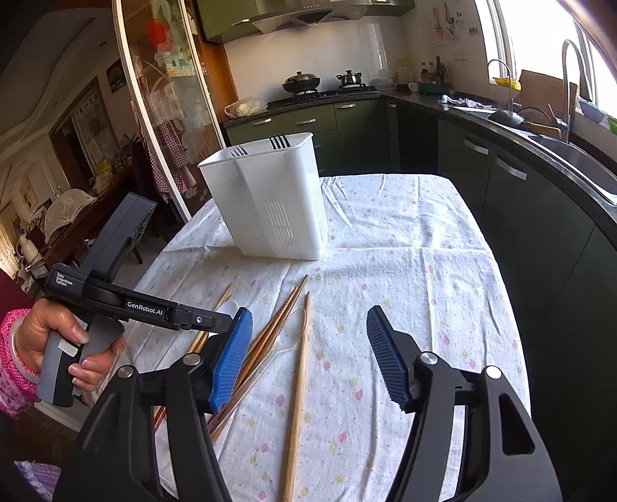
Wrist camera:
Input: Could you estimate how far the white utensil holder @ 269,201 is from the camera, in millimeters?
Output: 269 millimeters from the camera.
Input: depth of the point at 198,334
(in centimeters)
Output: Roughly 26.0 centimeters.
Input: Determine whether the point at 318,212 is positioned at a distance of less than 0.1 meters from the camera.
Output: no
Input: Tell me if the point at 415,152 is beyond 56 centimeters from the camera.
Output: yes
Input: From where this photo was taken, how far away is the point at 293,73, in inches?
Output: 68.7 inches or so.
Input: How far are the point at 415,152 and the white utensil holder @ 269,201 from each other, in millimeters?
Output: About 1219 millimeters, straight-line.
